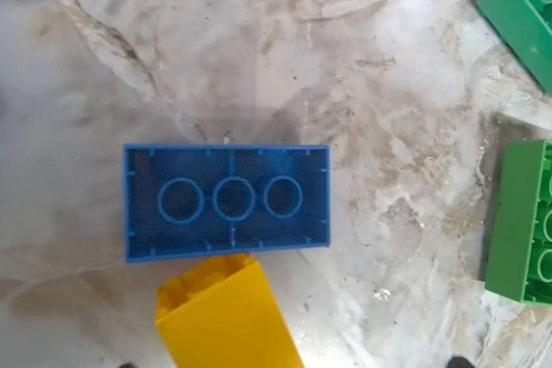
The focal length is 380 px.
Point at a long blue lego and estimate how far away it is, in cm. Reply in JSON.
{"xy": [228, 203], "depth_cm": 12.1}
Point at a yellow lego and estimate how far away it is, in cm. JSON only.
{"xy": [230, 348], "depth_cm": 11.0}
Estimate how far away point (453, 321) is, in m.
0.173
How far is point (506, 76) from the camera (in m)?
0.183
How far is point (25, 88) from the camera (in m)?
0.119
